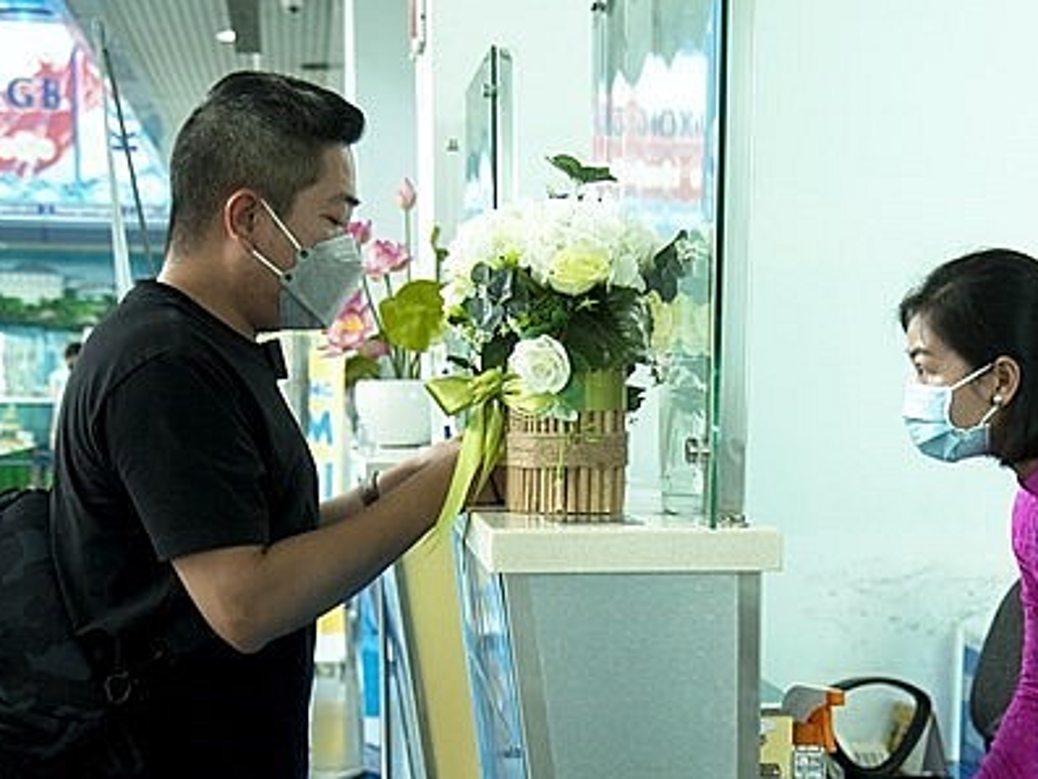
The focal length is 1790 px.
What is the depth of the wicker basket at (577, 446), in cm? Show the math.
Edge pixels: (589, 373), (589, 520)
Real size ≈ 17.2 cm
Apparent size = 520 - 373 = 147 px
Depth = focal length * real size / apparent size = 1790 * 17.2 / 147 = 209.4 cm
